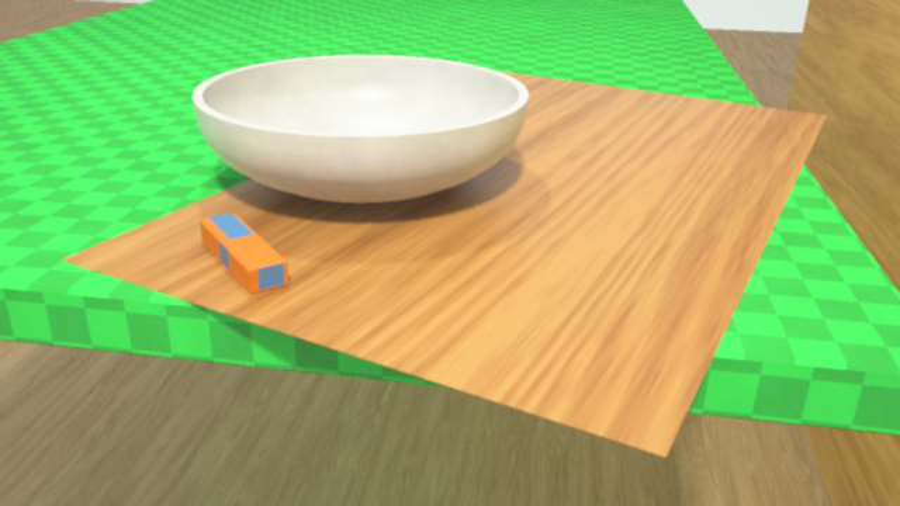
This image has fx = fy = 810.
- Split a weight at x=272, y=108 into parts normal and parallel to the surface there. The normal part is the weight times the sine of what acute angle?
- 36°
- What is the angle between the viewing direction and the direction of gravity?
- 65°
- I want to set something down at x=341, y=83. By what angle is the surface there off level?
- 73°
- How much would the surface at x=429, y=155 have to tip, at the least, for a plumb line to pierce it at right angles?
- 81°
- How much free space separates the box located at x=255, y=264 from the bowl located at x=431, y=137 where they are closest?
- 2cm
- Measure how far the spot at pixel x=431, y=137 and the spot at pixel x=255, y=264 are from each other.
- 10cm
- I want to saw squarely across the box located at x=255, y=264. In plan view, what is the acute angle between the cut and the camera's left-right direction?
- 34°
